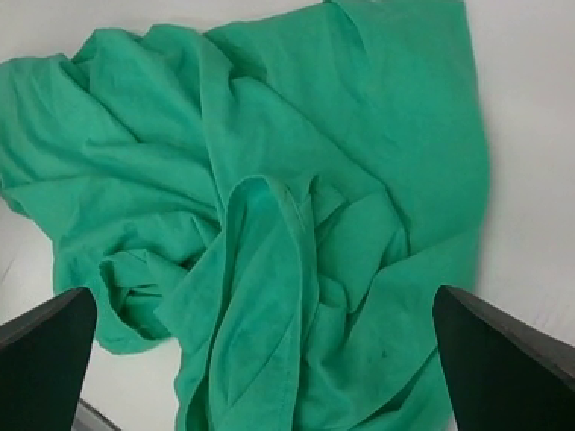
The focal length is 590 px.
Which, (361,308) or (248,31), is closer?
(361,308)

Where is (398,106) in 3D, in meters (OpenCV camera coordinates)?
(0.068, -0.067, 0.372)

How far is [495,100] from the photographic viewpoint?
0.375m

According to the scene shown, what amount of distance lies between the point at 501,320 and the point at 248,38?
1.176 feet

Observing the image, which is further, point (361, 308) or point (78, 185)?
point (78, 185)

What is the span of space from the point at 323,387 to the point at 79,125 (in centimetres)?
29.7

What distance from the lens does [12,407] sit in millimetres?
102

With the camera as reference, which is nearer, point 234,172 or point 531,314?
point 531,314

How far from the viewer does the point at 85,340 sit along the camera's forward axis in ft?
0.469

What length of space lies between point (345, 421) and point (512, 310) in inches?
4.45

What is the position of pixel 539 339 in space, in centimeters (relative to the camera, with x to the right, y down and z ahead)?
(4.6, 2.3, 10.8)

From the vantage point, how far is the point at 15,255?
1.699 ft

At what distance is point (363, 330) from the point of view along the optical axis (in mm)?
333

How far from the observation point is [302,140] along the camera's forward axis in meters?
0.382

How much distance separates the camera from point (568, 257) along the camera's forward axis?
0.331m

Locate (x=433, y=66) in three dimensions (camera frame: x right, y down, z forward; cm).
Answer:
(9.0, -9.2, 37.2)

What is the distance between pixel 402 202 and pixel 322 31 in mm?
132

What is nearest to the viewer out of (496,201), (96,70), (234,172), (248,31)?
(496,201)

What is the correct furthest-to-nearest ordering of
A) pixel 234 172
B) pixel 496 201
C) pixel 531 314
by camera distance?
pixel 234 172 → pixel 496 201 → pixel 531 314

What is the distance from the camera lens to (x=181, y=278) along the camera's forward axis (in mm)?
389

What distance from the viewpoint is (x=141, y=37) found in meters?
0.506

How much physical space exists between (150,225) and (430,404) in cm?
21.9

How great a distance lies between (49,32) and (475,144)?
44.3 cm
